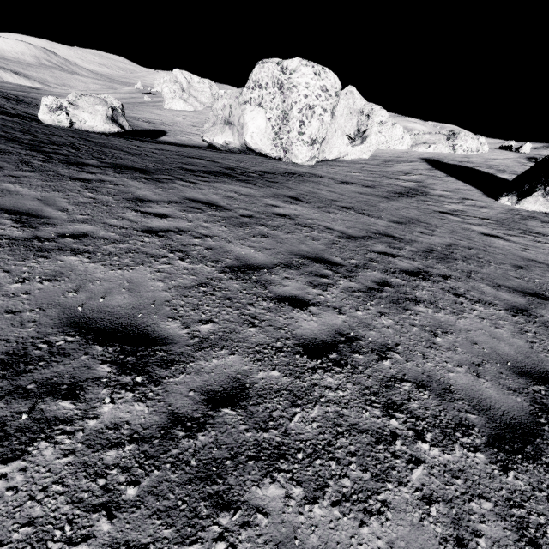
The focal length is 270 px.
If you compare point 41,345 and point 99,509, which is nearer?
point 99,509

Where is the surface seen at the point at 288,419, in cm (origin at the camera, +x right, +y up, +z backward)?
(13, -134, -254)

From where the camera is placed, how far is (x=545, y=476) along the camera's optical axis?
256cm

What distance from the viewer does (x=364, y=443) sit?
2.48 meters

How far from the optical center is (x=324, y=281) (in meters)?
5.15

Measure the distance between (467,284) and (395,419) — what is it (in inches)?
206

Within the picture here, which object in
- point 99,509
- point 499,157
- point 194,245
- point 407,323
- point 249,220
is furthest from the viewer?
point 499,157

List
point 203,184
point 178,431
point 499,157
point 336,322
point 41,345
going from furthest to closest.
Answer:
point 499,157 → point 203,184 → point 336,322 → point 41,345 → point 178,431

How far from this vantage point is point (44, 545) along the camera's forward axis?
1553 mm

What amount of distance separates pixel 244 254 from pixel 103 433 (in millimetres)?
3822

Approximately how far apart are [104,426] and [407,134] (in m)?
44.1

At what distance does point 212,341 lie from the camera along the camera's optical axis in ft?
10.5

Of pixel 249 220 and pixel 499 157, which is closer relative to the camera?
pixel 249 220

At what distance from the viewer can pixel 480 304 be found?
5.68 metres

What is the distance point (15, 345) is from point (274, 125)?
23.6m

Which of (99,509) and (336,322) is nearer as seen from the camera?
(99,509)

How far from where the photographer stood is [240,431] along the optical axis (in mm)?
2342

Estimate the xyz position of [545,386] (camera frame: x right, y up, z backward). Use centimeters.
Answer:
(371, -153, -375)

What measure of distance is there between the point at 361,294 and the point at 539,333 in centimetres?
343

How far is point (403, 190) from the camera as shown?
1864cm

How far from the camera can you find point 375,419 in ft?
8.93

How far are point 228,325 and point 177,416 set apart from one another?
131 cm

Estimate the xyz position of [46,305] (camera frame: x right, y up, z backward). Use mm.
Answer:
(-2632, -362, -3172)
